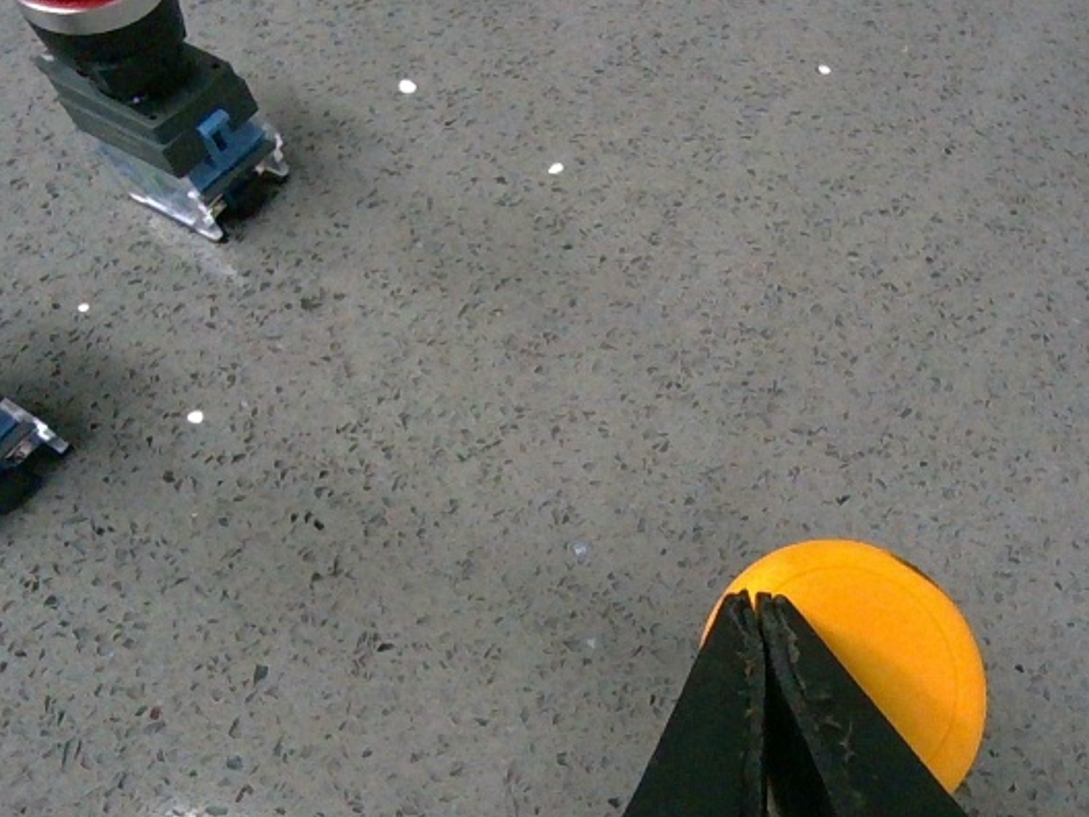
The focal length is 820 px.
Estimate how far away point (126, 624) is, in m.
0.176
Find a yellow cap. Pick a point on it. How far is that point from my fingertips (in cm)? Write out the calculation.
Where the fingertips would meet: pixel (723, 619), depth ≈ 10.0 cm
Yellow cap: pixel (885, 655), depth ≈ 10.6 cm
Forward = object depth - fingertip depth = 10.6 - 10.0 = 0.6 cm
Right of the fingertips ≈ 2.1 cm
Down from the fingertips ≈ 0.6 cm
Distance = √(forward² + right² + down²) = √(0.6² + 2.1² + 0.6²) = 2.3 cm
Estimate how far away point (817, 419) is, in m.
0.212
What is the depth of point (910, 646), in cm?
10.6
